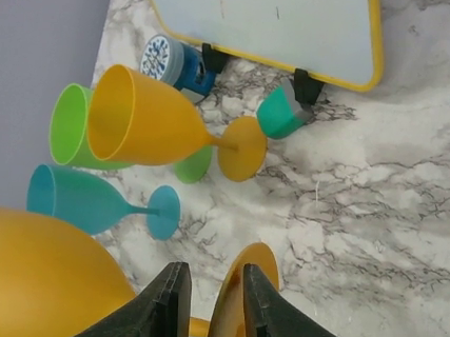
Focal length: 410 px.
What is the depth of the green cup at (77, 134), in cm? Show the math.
Physical size ≈ 8.7 cm
Edge pixels: (58, 99), (96, 169)
Apparent size = √((96 - 58)² + (169 - 99)²) = 80 px
Distance = focal length × physical size / apparent size = 410 × 8.7 / 80 = 44.6 cm
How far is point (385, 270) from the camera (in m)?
0.346
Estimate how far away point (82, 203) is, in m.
0.445
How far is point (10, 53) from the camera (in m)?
0.695
